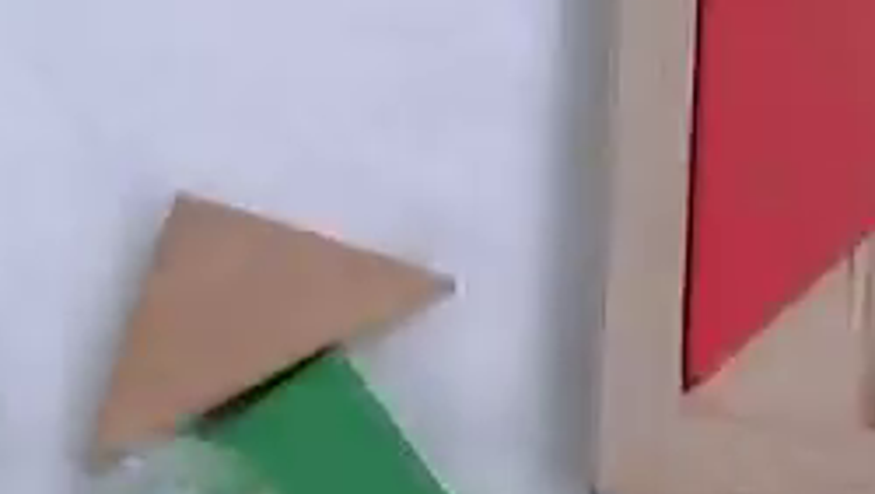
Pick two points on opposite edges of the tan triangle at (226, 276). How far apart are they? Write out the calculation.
Actual size ~ 2.3 cm
Edge pixels: (186, 193), (275, 375)
Apparent size = sqrt((275 - 186)**2 + (375 - 193)**2) = 203 px
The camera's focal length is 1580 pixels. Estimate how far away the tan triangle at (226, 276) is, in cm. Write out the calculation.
Depth = focal length * actual size / apparent size = 1580 * 2.3 / 203 = 17.9 cm
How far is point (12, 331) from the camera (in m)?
0.188
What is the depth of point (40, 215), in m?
0.189
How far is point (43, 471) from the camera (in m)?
0.185
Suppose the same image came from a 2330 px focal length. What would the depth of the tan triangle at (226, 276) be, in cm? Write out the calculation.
Depth = focal length * actual size / apparent size = 2330 * 2.3 / 203 = 26.4 cm
